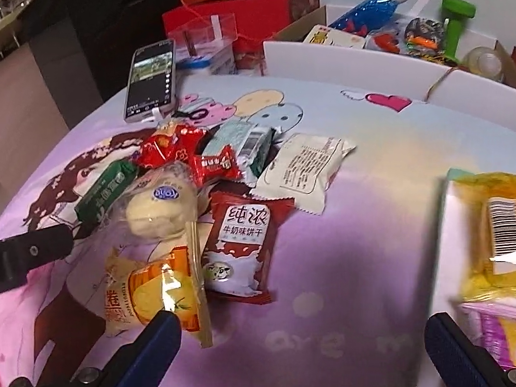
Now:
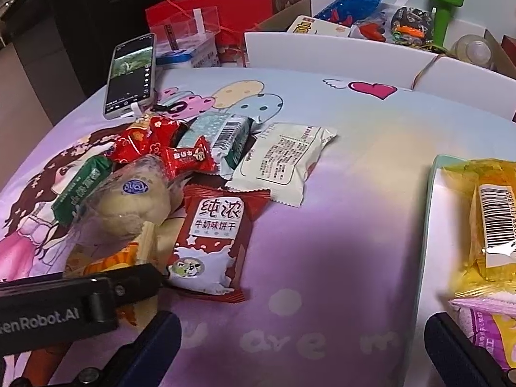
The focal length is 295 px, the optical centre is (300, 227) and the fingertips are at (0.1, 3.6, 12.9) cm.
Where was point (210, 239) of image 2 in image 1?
[238, 245]
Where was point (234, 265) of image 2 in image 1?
[261, 269]
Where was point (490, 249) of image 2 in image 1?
[497, 258]
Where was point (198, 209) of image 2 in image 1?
[226, 215]
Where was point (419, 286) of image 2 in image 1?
[433, 291]
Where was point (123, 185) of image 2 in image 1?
[154, 191]
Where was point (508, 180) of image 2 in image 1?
[515, 193]
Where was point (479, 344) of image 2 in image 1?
[485, 345]
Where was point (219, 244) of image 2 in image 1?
[247, 249]
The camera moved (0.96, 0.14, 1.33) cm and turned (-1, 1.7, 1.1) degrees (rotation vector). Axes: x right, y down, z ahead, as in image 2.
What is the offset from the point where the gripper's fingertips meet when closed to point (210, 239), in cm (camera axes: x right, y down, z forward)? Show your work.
In image 1: (238, 245)
Lens distortion: too large to triangulate
Depth by eye ≈ 17.6 cm
Right of the camera ≈ -5.5 cm
Down from the camera ≈ 0.8 cm
Offset = (right, down, depth) - fingertips = (-5.5, 0.8, 17.6) - (0.1, 3.6, 12.9) = (-5.6, -2.8, 4.7) cm
Between the fingers? no
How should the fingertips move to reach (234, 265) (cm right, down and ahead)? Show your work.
In image 1: (261, 269)
Lens distortion: too large to triangulate
Depth by eye ≈ 17.6 cm
Right of the camera = (x - centre x) × depth / focal length = (234 - 300) × 17.6 / 295 = -3.9 cm
Down from the camera = (y - centre y) × depth / focal length = (265 - 227) × 17.6 / 295 = 2.3 cm
Offset = (right, down, depth) - fingertips = (-3.9, 2.3, 17.6) - (0.1, 3.6, 12.9) = (-4.0, -1.3, 4.7) cm
Between the fingers? no
